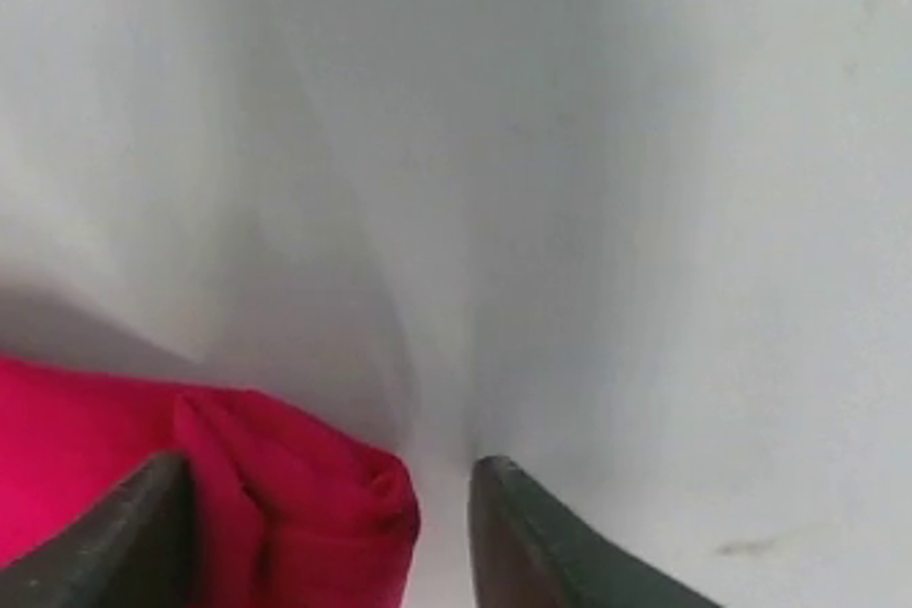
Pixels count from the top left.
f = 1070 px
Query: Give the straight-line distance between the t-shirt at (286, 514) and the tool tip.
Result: 0.8 centimeters
